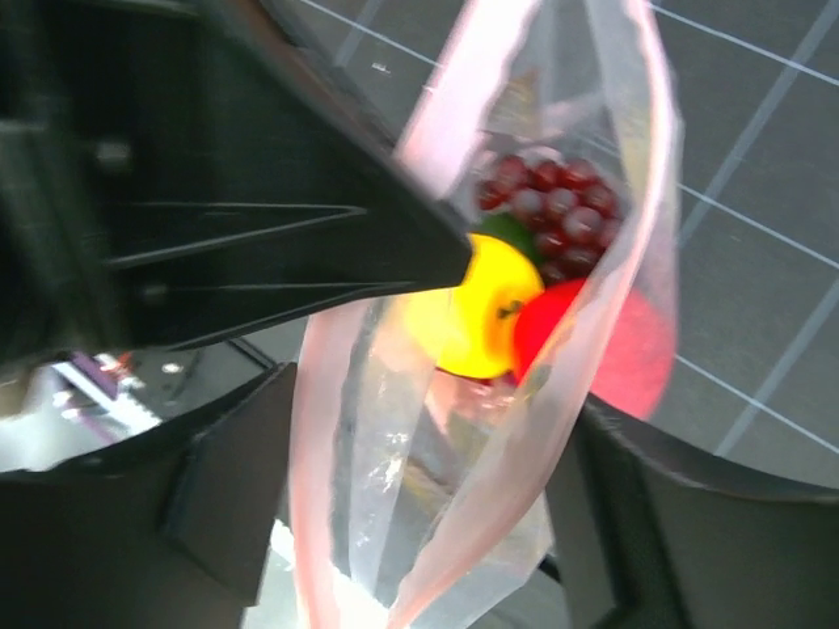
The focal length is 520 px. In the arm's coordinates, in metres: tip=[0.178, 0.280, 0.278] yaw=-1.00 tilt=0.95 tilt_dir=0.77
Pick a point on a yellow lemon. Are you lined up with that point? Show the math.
Yellow lemon: pixel (469, 337)
Spot straight below the gripper: (481, 360)
Gap right in the picture ≈ -0.005 m
Gap up in the picture ≈ 0.012 m
Picture right, in the arm's axes = (cos(yaw), sin(yaw)) = (cos(-1.00), sin(-1.00)) = (0.540, -0.841)
Picture up, in the arm's axes = (-sin(yaw), cos(yaw)) = (0.841, 0.540)
Move = gap right · picture right + gap up · picture up = -0.005 · (0.540, -0.841) + 0.012 · (0.841, 0.540) = (0.007, 0.011) m
New position = tip + move = (0.178, 0.280) + (0.007, 0.011) = (0.185, 0.291) m
Distance to move = √(0.007² + 0.011²) = 0.013 m
Lined up (within 0.02 m)? 0.013 < 0.02, so yes
